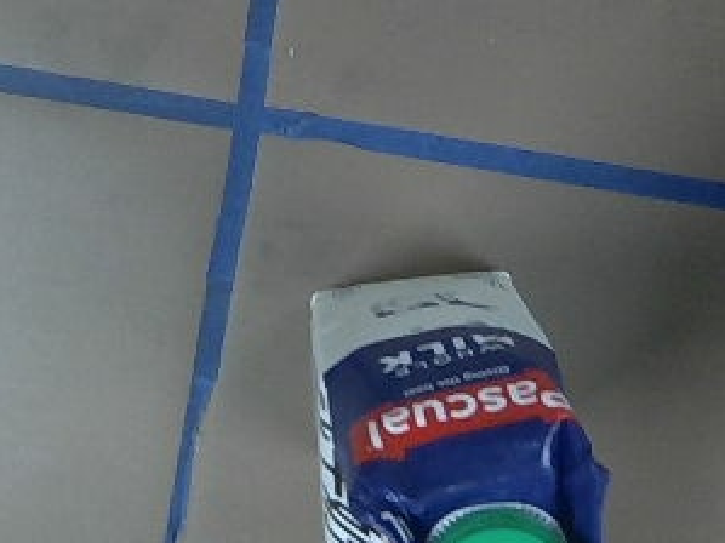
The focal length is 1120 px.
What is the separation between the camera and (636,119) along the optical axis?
0.415 metres

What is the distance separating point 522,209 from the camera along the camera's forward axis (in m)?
0.421

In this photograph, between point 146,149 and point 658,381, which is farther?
point 658,381

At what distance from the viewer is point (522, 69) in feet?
1.343

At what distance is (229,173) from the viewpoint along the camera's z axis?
0.415 meters

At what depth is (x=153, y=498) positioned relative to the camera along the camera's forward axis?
44.4 cm

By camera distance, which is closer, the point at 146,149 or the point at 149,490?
the point at 146,149

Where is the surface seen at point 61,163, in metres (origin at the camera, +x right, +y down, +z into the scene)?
(-0.112, -0.040, 0.412)

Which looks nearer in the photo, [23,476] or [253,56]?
[253,56]

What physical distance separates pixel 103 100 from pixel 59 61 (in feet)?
0.068

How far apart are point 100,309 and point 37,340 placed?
28 mm

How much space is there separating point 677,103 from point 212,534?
24.5 centimetres

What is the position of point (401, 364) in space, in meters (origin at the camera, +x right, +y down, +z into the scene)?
(0.010, 0.025, 0.297)

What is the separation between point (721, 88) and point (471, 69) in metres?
0.091

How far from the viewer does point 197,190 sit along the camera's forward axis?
1.364 feet

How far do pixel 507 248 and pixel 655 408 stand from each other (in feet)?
0.286

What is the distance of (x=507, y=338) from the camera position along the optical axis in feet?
0.992

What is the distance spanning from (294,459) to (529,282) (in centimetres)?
11.5

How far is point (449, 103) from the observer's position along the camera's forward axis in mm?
411

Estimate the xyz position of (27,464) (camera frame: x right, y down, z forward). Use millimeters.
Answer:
(-132, 76, 439)

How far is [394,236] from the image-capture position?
0.423 meters
